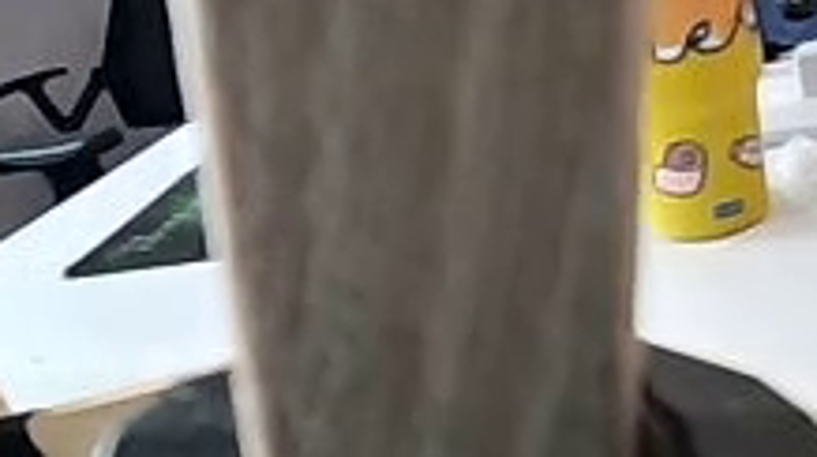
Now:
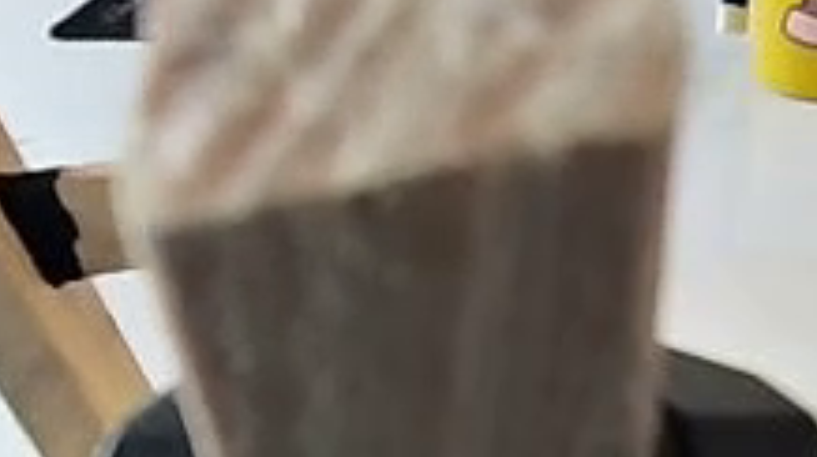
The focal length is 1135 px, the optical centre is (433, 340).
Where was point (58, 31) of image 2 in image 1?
[69, 272]
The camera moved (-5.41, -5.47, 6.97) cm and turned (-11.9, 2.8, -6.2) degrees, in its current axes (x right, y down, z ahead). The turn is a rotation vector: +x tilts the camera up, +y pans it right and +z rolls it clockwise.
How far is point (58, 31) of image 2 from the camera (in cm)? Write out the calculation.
Match in image 1: (69, 272)
Lens distortion: small
Without the rotation = (69, 272) rotated by (11.9, -2.8, 6.2) degrees = (14, -19)
Parallax in y = -19 - 31 = -50 px
Pixels from centre = -19 - 340 = -359 px
Depth = (focal length · move down - pixels from centre · move ahead) / parallax = (1135 · (-5.47) - (-359) · 6.97) / (-50) = (-6208.45 - (-2502.23)) / (-50) = -3706.22 / (-50) = 74.1 cm
